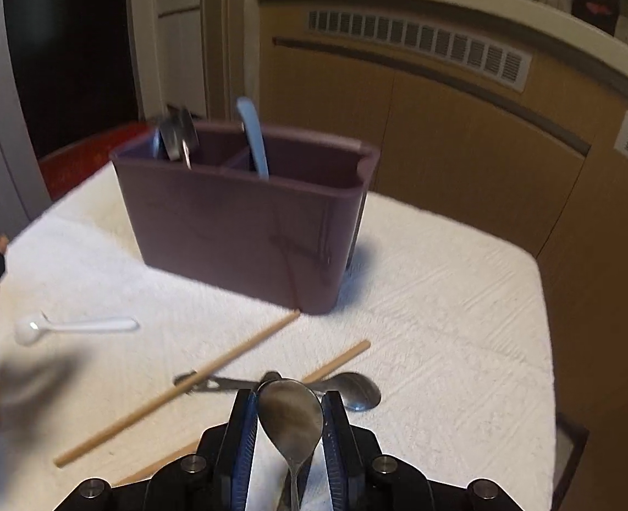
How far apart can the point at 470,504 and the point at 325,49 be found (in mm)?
950

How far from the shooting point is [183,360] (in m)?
0.213

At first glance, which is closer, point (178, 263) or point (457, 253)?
point (178, 263)

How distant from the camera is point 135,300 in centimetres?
24.8

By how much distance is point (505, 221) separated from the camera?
2.084 feet

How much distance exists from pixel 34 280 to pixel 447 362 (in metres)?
0.386

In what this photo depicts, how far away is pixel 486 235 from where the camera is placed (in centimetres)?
36.1

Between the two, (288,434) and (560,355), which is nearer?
(288,434)

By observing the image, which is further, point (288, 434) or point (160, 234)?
point (160, 234)

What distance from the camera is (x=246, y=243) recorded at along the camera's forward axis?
0.225 metres

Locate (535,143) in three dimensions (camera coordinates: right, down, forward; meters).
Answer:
(0.418, -0.228, 0.519)

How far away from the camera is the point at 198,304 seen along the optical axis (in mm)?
252

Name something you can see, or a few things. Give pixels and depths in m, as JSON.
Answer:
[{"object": "white cloth", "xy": [439, 322], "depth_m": 0.258}, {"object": "white plastic spoon", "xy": [65, 326], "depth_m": 0.220}, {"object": "metal spoon", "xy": [292, 422], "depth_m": 0.115}]

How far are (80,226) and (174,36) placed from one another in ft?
6.075

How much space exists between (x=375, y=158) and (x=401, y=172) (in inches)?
24.17

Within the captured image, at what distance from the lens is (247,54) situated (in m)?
0.939

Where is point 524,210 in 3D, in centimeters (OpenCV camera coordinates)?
(42.7, -10.7, 59.0)

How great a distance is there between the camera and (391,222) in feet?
1.161
